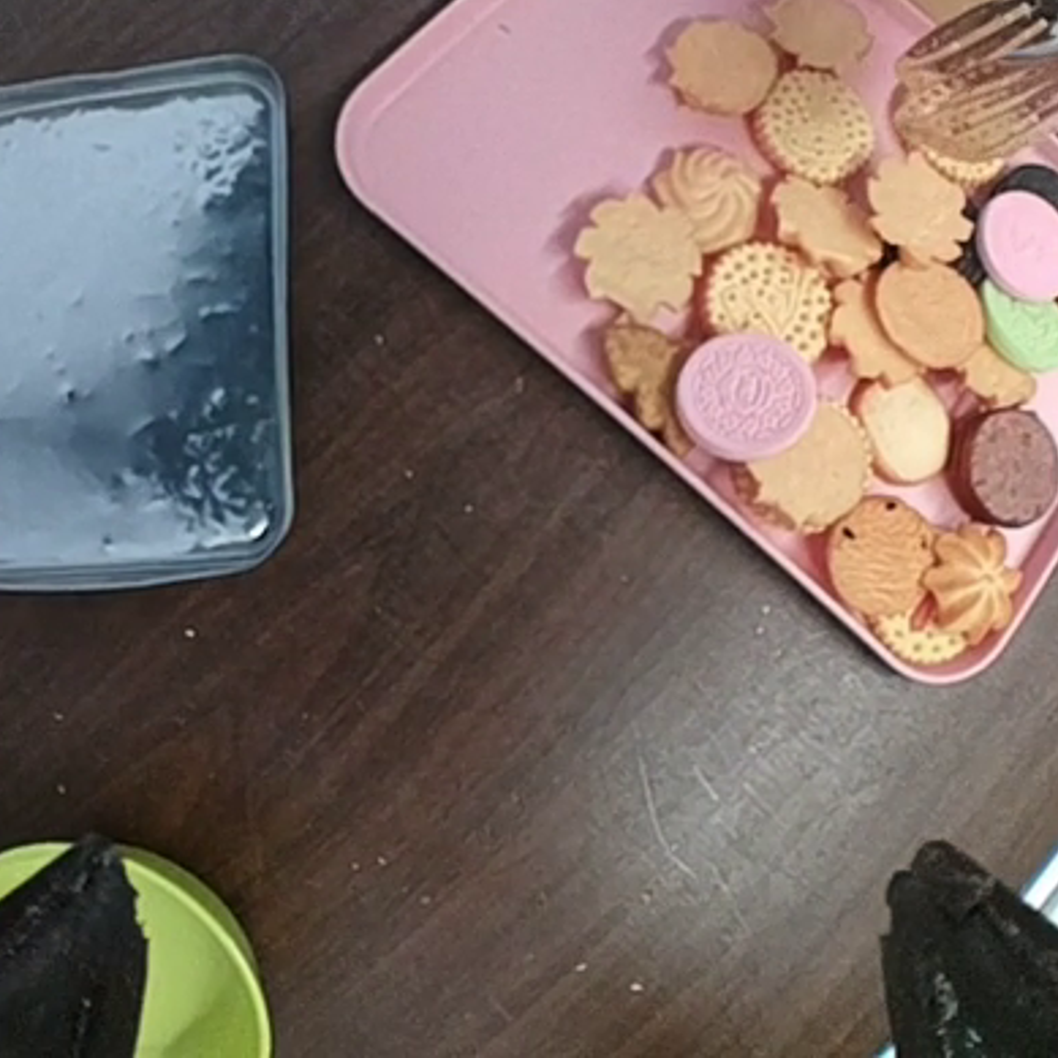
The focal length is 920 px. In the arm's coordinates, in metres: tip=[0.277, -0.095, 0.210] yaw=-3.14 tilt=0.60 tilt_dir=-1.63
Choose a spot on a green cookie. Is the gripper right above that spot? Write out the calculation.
Green cookie: at (1029, 330)
Spot straight below the gripper: (491, 699)
Error right in the picture ≈ 0.199 m
Error up in the picture ≈ 0.127 m
Picture right, in the arm's axes = (cos(yaw), sin(yaw)) = (cos(-3.14), sin(-3.14)) = (-1.000, -0.002)
Picture up, in the arm's axes = (-sin(yaw), cos(yaw)) = (0.002, -1.000)
Move = error right · picture right + error up · picture up = 0.199 · (-1.000, -0.002) + 0.127 · (0.002, -1.000) = (-0.199, -0.127) m
Goal = tip + move = (0.277, -0.095) + (-0.199, -0.127) = (0.078, -0.222) m
Length of the move = √((-0.199)² + (-0.127)²) = 0.236 m
Lined up (within 0.02 m)? 0.236 ≥ 0.02, so no
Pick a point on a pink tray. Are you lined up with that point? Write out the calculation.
Pink tray: at (526, 107)
Spot straight below the gripper: (491, 699)
Error right in the picture ≈ 0.011 m
Error up in the picture ≈ 0.208 m
Picture right, in the arm's axes = (cos(yaw), sin(yaw)) = (cos(-3.14), sin(-3.14)) = (-1.000, -0.002)
Picture up, in the arm's axes = (-sin(yaw), cos(yaw)) = (0.002, -1.000)
Move = error right · picture right + error up · picture up = 0.011 · (-1.000, -0.002) + 0.208 · (0.002, -1.000) = (-0.011, -0.208) m
Goal = tip + move = (0.277, -0.095) + (-0.011, -0.208) = (0.266, -0.303) m
Length of the move = √((-0.011)² + (-0.208)²) = 0.208 m
Lined up (within 0.02 m)? 0.208 ≥ 0.02, so no
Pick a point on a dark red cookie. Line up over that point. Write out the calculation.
Dark red cookie: at (1004, 452)
Spot straight below the gripper: (491, 699)
Error right in the picture ≈ 0.183 m
Error up in the picture ≈ 0.081 m
Picture right, in the arm's axes = (cos(yaw), sin(yaw)) = (cos(-3.14), sin(-3.14)) = (-1.000, -0.002)
Picture up, in the arm's axes = (-sin(yaw), cos(yaw)) = (0.002, -1.000)
Move = error right · picture right + error up · picture up = 0.183 · (-1.000, -0.002) + 0.081 · (0.002, -1.000) = (-0.183, -0.081) m
Goal = tip + move = (0.277, -0.095) + (-0.183, -0.081) = (0.094, -0.176) m
Length of the move = √((-0.183)² + (-0.081)²) = 0.200 m
Lined up to begin with (within 0.02 m)? 0.200 ≥ 0.02, so no
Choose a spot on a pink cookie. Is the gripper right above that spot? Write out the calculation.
Pink cookie: at (743, 390)
Spot straight below the gripper: (491, 699)
Error right in the picture ≈ 0.078 m
Error up in the picture ≈ 0.098 m
Picture right, in the arm's axes = (cos(yaw), sin(yaw)) = (cos(-3.14), sin(-3.14)) = (-1.000, -0.002)
Picture up, in the arm's axes = (-sin(yaw), cos(yaw)) = (0.002, -1.000)
Move = error right · picture right + error up · picture up = 0.078 · (-1.000, -0.002) + 0.098 · (0.002, -1.000) = (-0.078, -0.098) m
Goal = tip + move = (0.277, -0.095) + (-0.078, -0.098) = (0.199, -0.193) m
Length of the move = √((-0.078)² + (-0.098)²) = 0.125 m
Lined up (within 0.02 m)? 0.125 ≥ 0.02, so no
